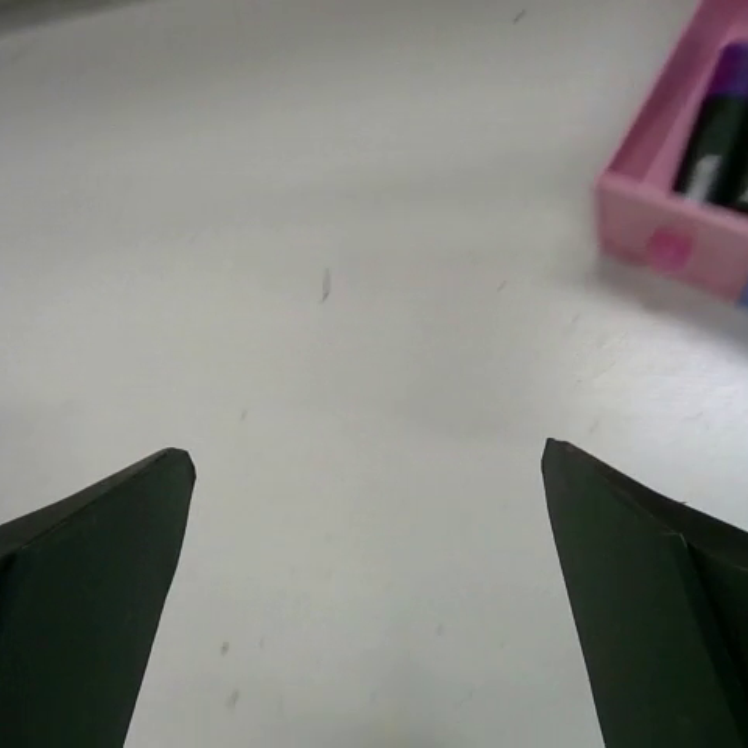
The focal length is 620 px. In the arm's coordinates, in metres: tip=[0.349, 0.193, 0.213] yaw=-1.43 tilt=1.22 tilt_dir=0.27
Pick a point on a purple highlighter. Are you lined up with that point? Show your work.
Purple highlighter: at (705, 178)
Where the gripper would land, going straight down: (505, 523)
Error right in the picture ≈ 0.117 m
Error up in the picture ≈ 0.160 m
Picture right, in the arm's axes = (cos(yaw), sin(yaw)) = (cos(-1.43), sin(-1.43)) = (0.140, -0.990)
Picture up, in the arm's axes = (-sin(yaw), cos(yaw)) = (0.990, 0.140)
Move = error right × picture right + error up × picture up = 0.117 × (0.140, -0.990) + 0.160 × (0.990, 0.140) = (0.175, -0.093) m
Goal = tip + move = (0.349, 0.193) + (0.175, -0.093) = (0.524, 0.100) m
Length of the move = √(0.175² + (-0.093)²) = 0.198 m
Lined up (within 0.02 m)? 0.198 ≥ 0.02, so no
